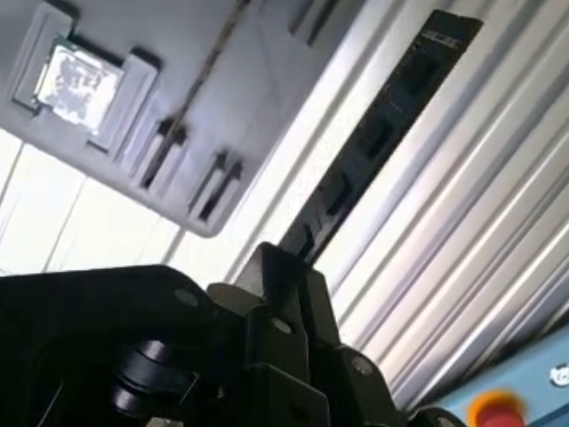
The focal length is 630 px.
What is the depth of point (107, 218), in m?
0.377
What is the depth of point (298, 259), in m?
0.155
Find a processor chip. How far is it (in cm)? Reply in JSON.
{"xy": [79, 83], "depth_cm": 32.2}
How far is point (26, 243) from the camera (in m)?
0.384
